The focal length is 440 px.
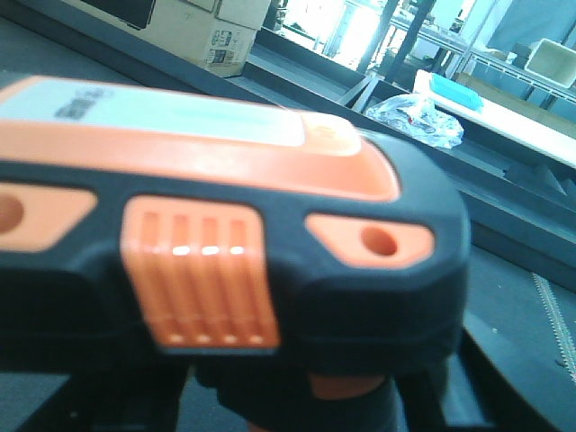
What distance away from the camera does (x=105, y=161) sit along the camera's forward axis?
65mm

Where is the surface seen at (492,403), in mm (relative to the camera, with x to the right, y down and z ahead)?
(37, 36, 78)

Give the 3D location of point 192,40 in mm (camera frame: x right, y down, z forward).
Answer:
(-172, -298, 812)

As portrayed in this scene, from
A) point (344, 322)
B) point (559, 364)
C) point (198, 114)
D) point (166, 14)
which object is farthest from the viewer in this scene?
point (166, 14)

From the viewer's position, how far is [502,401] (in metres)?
0.08

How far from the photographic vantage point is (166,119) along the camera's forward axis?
7.8cm

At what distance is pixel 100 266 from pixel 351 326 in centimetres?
3.4

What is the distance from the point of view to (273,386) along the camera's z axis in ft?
0.30

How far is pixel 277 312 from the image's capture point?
6.1 centimetres

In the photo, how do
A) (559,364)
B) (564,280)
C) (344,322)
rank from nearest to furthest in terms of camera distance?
1. (344,322)
2. (559,364)
3. (564,280)

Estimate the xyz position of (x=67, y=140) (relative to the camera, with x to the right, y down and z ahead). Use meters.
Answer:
(-0.033, -0.009, 0.067)

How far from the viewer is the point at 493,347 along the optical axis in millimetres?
85

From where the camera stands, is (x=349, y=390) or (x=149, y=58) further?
(x=149, y=58)

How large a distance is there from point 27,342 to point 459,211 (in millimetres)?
65

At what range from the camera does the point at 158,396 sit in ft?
0.29

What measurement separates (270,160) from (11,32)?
97.2 cm

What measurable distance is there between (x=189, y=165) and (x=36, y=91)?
0.04m

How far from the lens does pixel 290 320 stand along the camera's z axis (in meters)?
0.06

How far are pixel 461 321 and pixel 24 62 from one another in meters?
0.86

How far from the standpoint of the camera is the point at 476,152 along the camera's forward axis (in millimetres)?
1596

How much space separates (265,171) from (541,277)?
2.695ft

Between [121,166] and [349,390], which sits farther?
[349,390]

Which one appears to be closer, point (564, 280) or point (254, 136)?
point (254, 136)
